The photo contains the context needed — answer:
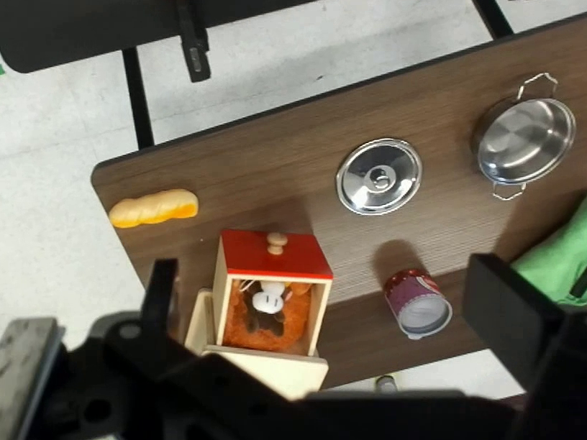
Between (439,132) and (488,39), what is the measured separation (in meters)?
0.81

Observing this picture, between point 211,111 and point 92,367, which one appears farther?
point 211,111

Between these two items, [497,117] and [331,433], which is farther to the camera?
[497,117]

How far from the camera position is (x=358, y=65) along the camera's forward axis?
1273 millimetres

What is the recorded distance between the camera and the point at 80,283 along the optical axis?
154.8 centimetres

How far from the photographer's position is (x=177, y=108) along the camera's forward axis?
4.151 ft

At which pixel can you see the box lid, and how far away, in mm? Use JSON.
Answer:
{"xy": [278, 369], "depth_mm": 612}

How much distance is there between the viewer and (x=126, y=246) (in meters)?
0.62

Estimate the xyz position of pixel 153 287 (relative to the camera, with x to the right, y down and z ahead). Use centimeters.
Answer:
(-3.6, 1.7, 13.2)

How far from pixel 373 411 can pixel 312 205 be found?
53.7cm

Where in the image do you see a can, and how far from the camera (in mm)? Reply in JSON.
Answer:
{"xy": [417, 305], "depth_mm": 640}

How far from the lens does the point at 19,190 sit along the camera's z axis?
134.7 centimetres

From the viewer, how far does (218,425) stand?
81 mm

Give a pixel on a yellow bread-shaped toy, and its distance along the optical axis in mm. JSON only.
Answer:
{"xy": [154, 209], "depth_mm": 580}

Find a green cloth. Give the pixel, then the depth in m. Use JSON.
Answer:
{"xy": [573, 253], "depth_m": 0.652}

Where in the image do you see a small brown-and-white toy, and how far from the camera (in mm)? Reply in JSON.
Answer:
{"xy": [269, 301], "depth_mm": 606}

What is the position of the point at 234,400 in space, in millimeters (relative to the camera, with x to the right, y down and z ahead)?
(-10, 29, 85)

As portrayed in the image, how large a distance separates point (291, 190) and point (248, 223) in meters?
0.07

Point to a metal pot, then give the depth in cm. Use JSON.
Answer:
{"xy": [525, 139], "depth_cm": 59.6}

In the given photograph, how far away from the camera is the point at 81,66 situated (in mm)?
1197

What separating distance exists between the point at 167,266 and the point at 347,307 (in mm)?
591

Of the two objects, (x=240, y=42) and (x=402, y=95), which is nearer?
(x=402, y=95)

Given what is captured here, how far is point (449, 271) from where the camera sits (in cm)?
70.6
